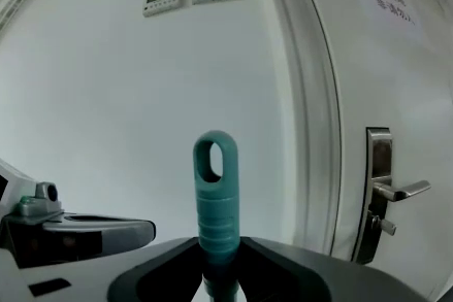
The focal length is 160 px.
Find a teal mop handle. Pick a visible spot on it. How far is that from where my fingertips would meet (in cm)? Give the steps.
Where the fingertips would meet: at (214, 228), depth ~ 10.7 cm
Teal mop handle: at (217, 193), depth ~ 8.7 cm
Ahead = object depth - fingertip depth = 8.7 - 10.7 = -2.0 cm
Right of the fingertips ~ 0.3 cm
Down from the fingertips ~ -3.1 cm
Distance = sqrt(ahead**2 + right**2 + down**2) = sqrt((-2.0)**2 + 0.3**2 + (-3.1)**2) = 3.7 cm
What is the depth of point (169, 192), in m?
0.304
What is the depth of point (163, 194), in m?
0.305
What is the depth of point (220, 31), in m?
0.266
